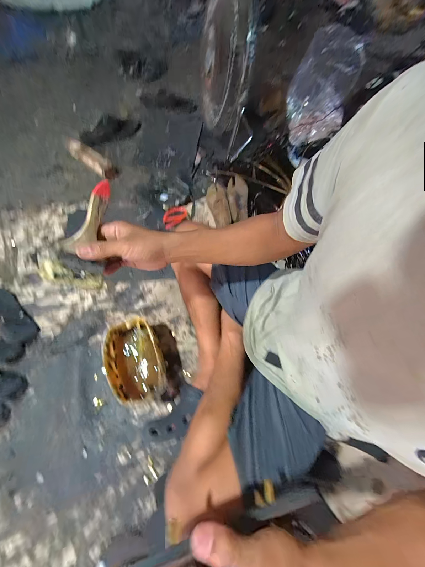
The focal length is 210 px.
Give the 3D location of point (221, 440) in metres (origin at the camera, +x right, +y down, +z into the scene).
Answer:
(0.014, 0.260, 0.353)

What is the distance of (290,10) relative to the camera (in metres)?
1.24

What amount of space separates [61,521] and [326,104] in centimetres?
160.4

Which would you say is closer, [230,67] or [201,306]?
[201,306]

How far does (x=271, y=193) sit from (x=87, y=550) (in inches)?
41.46

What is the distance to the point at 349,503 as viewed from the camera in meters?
0.49

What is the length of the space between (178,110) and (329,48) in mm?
697

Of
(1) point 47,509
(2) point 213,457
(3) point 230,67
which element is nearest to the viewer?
(2) point 213,457

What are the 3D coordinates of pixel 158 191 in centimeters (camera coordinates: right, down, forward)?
(-20.3, -34.6, 79.7)

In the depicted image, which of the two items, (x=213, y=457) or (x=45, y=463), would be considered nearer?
(x=213, y=457)

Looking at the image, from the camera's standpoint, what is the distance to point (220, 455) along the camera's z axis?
13.33 inches

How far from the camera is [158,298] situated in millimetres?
674

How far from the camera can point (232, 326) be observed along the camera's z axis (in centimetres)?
54.5

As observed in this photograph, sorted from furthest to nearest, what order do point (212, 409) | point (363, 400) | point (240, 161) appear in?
point (240, 161), point (212, 409), point (363, 400)

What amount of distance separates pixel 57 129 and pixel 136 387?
4.025 ft

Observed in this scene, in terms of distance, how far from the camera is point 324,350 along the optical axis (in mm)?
282

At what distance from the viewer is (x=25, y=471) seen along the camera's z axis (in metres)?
0.48

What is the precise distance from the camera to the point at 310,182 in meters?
0.30

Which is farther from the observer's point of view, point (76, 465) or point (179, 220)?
point (179, 220)

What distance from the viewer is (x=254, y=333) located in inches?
19.17

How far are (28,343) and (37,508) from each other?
0.38m

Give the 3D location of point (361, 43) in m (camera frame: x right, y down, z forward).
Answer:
(0.566, -0.910, 0.814)

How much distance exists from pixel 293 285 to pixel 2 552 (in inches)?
32.29
